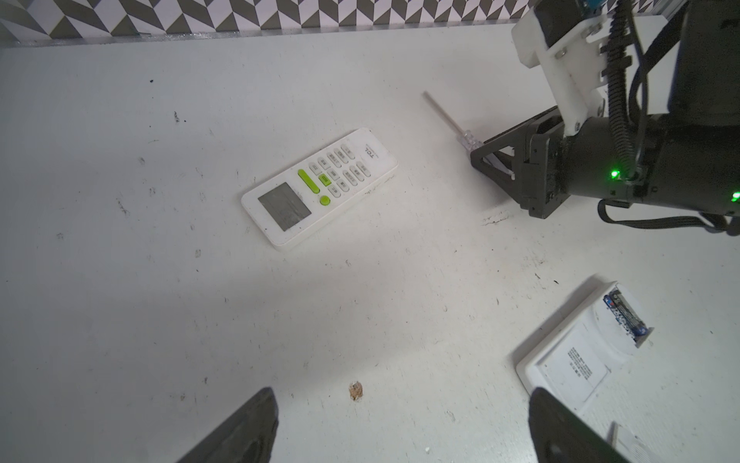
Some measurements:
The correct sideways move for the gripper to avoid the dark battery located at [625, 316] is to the left.
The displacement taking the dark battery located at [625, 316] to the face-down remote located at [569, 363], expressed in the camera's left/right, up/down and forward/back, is 2.9 in to the left, 1.2 in down and 1.1 in back.
